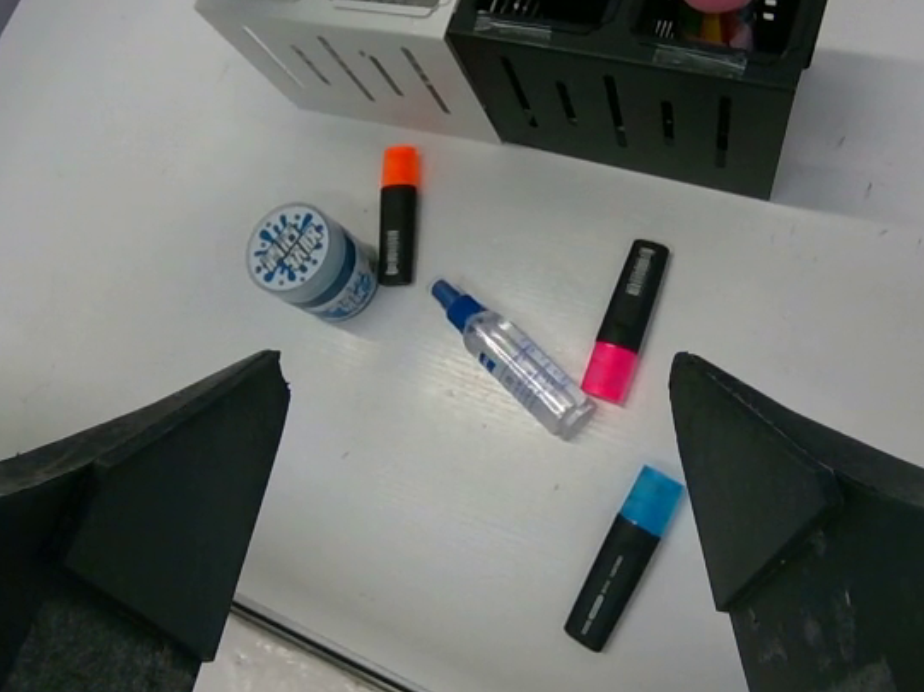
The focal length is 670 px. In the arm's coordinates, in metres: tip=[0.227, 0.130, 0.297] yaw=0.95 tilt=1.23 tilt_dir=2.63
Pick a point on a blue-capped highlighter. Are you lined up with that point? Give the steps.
Blue-capped highlighter: at (624, 556)
Going straight down, the gripper lands at: (627, 464)
Gap right in the picture ≈ -0.003 m
Gap up in the picture ≈ -0.050 m
Picture right, in the arm's axes = (cos(yaw), sin(yaw)) = (cos(0.95), sin(0.95)) = (0.582, 0.813)
Picture up, in the arm's axes = (-sin(yaw), cos(yaw)) = (-0.813, 0.582)
Move = gap right × picture right + gap up × picture up = -0.003 × (0.582, 0.813) + (-0.050) × (-0.813, 0.582) = (0.039, -0.032) m
Target = tip + move = (0.227, 0.130) + (0.039, -0.032) = (0.266, 0.098) m
Distance to move = √(0.039² + (-0.032)²) = 0.050 m
Lined up (within 0.02 m)? 0.050 ≥ 0.02, so no
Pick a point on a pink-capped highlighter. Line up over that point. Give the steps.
Pink-capped highlighter: at (624, 322)
Going straight down, the gripper lands at: (627, 464)
Gap right in the picture ≈ 0.005 m
Gap up in the picture ≈ 0.084 m
Picture right, in the arm's axes = (cos(yaw), sin(yaw)) = (cos(0.95), sin(0.95)) = (0.582, 0.813)
Picture up, in the arm's axes = (-sin(yaw), cos(yaw)) = (-0.813, 0.582)
Move = gap right × picture right + gap up × picture up = 0.005 × (0.582, 0.813) + 0.084 × (-0.813, 0.582) = (-0.065, 0.053) m
Target = tip + move = (0.227, 0.130) + (-0.065, 0.053) = (0.162, 0.183) m
Distance to move = √((-0.065)² + 0.053²) = 0.084 m
Lined up already (within 0.02 m)? 0.084 ≥ 0.02, so no
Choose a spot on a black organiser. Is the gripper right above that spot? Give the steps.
Black organiser: at (624, 125)
Going straight down, the gripper lands at: (627, 464)
Gap right in the picture ≈ 0.017 m
Gap up in the picture ≈ 0.191 m
Picture right, in the arm's axes = (cos(yaw), sin(yaw)) = (cos(0.95), sin(0.95)) = (0.582, 0.813)
Picture up, in the arm's axes = (-sin(yaw), cos(yaw)) = (-0.813, 0.582)
Move = gap right × picture right + gap up × picture up = 0.017 × (0.582, 0.813) + 0.191 × (-0.813, 0.582) = (-0.145, 0.125) m
Target = tip + move = (0.227, 0.130) + (-0.145, 0.125) = (0.082, 0.255) m
Distance to move = √((-0.145)² + 0.125²) = 0.191 m
Lined up (within 0.02 m)? 0.191 ≥ 0.02, so no
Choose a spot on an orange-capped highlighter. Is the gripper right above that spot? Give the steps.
Orange-capped highlighter: at (397, 212)
Going straight down, the gripper lands at: (627, 464)
Gap right in the picture ≈ -0.151 m
Gap up in the picture ≈ 0.176 m
Picture right, in the arm's axes = (cos(yaw), sin(yaw)) = (cos(0.95), sin(0.95)) = (0.582, 0.813)
Picture up, in the arm's axes = (-sin(yaw), cos(yaw)) = (-0.813, 0.582)
Move = gap right × picture right + gap up × picture up = -0.151 × (0.582, 0.813) + 0.176 × (-0.813, 0.582) = (-0.231, -0.020) m
Target = tip + move = (0.227, 0.130) + (-0.231, -0.020) = (-0.004, 0.110) m
Distance to move = √((-0.231)² + (-0.020)²) = 0.232 m
Lined up (within 0.02 m)? 0.232 ≥ 0.02, so no
